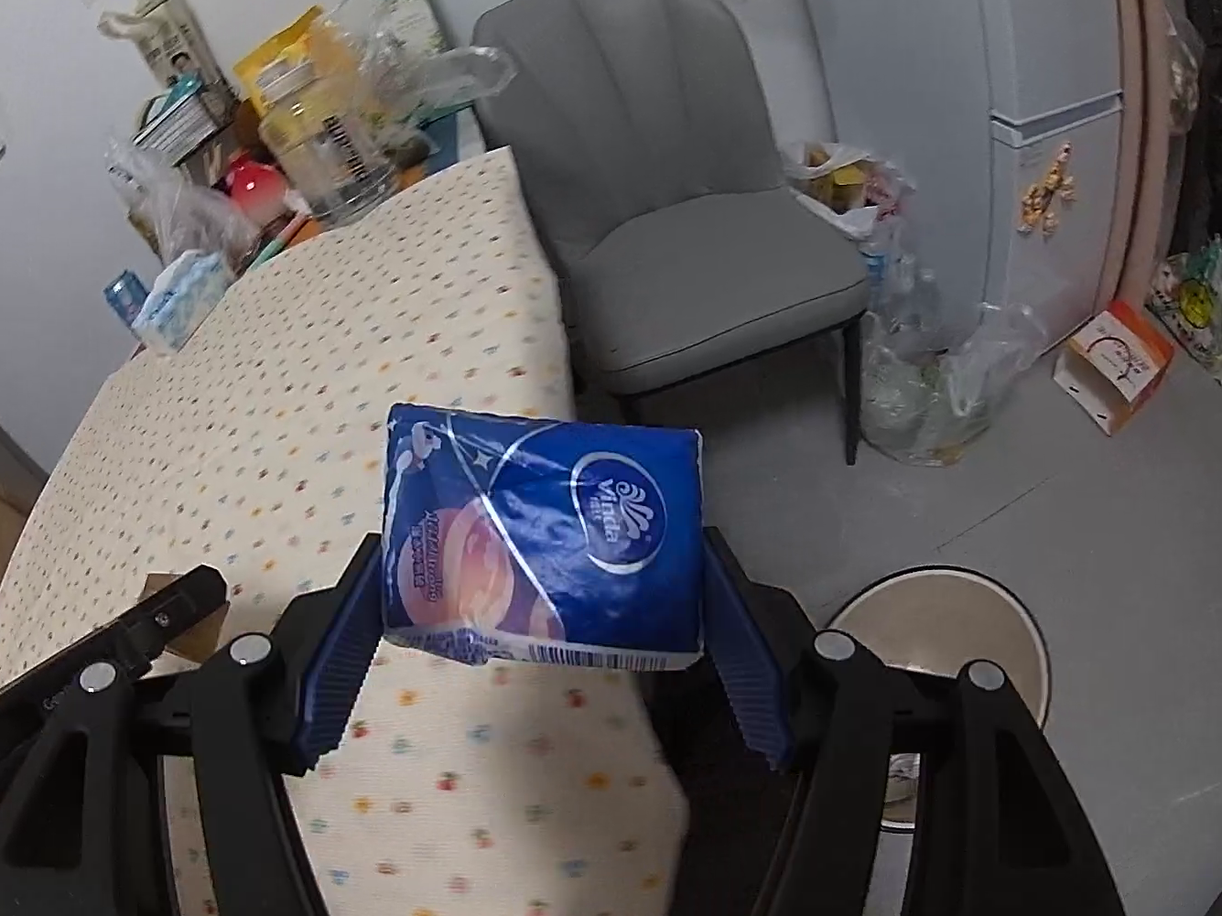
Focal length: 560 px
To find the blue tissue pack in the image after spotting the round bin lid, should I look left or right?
left

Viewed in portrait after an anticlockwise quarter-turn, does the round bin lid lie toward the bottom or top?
top

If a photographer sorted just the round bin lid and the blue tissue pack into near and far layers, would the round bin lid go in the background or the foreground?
the background

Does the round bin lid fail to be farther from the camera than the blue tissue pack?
no

